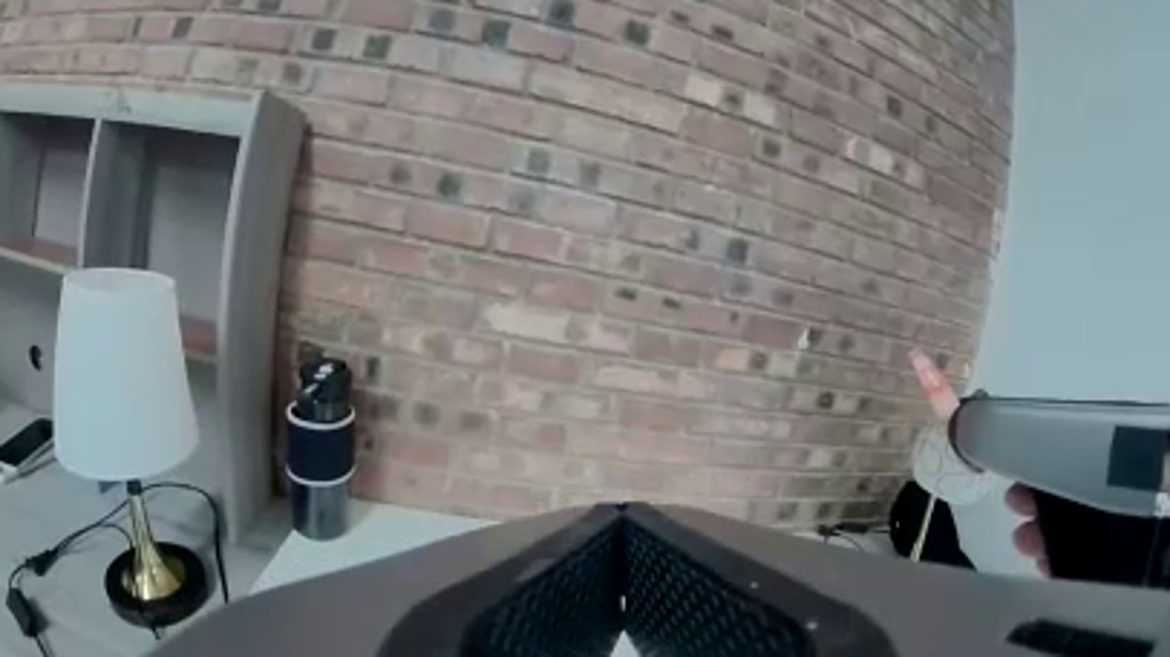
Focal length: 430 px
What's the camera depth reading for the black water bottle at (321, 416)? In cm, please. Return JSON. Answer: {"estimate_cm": 46.1}
